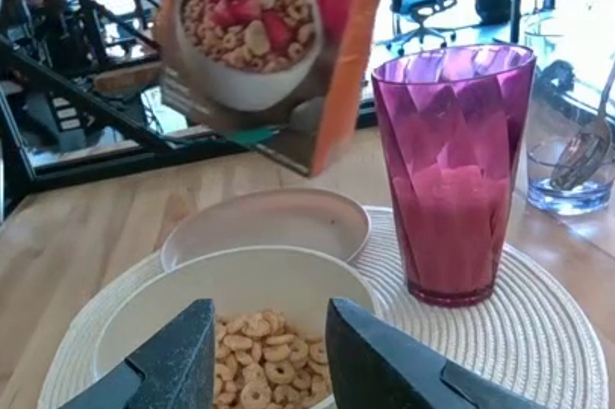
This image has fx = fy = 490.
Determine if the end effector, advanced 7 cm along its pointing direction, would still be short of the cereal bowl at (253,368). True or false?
true

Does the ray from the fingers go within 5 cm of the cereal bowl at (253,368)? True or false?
false

